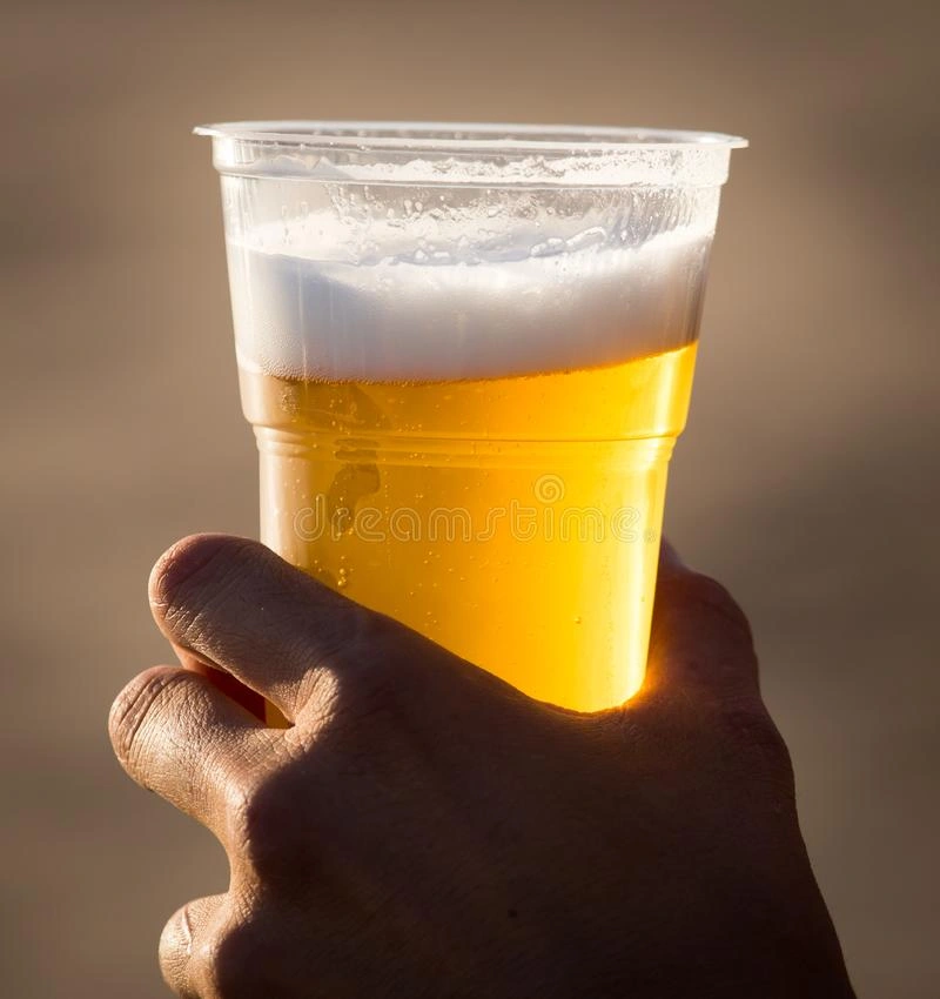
> I want to know how far the cup lip near (465, 139) is from the camera. Tell me briefly.
It's 0.421 metres away.
> Where along the depth axis is the surface at (315, 637), counting from the camera? Tell me briefly.
Approximately 0.367 metres.
> In this image, is the clear plastic cup near (474, 371) over 0.8 metres away from the camera? (Y/N)
N
> What's the depth to the foam head near (461, 294)? Tell me briefly.
That's 0.371 metres.
> Could you estimate how far the surface at (610, 283) is from the camera? Tell me briefly.
Approximately 0.376 metres.
> So how far is the clear plastic cup near (474, 371) from the foam head near (461, 294)? Tell me briefly.
They're about 0.013 metres apart.
